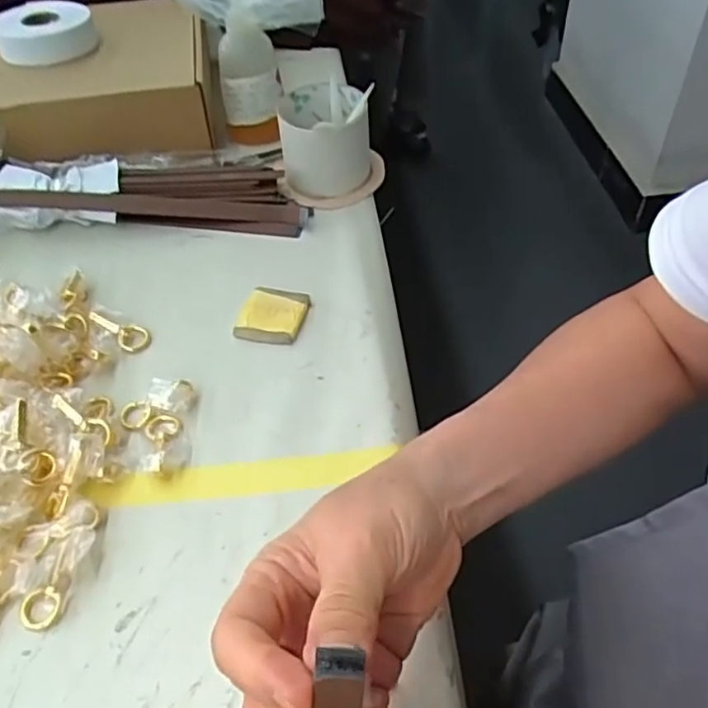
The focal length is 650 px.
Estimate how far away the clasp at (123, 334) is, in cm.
48.5
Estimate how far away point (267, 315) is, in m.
0.488
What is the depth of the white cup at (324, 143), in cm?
60.1
